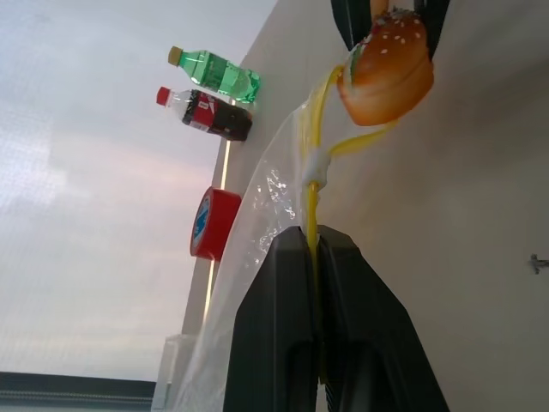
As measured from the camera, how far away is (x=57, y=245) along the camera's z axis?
0.78m

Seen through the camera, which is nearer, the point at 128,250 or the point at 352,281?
the point at 352,281

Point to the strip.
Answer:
(312, 210)

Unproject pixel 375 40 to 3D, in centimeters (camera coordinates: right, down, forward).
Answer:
(3.8, -6.3, 12.5)

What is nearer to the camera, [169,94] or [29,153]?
[169,94]

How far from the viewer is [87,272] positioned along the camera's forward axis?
801mm

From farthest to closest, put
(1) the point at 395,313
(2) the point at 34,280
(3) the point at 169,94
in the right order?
1. (2) the point at 34,280
2. (3) the point at 169,94
3. (1) the point at 395,313

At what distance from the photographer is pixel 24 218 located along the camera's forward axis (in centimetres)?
76.4

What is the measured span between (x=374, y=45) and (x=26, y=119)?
3.056 feet

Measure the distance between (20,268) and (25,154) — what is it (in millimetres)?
265

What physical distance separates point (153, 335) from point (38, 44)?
0.78 m

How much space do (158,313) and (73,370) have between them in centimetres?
21.2

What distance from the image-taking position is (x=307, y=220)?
8.7 centimetres

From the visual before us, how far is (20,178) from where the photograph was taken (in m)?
0.77

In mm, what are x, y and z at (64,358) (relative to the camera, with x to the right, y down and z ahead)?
(-469, 335, 751)

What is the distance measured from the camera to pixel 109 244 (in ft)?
2.73

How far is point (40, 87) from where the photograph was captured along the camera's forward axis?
0.82 metres

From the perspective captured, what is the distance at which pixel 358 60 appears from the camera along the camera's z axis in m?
0.12
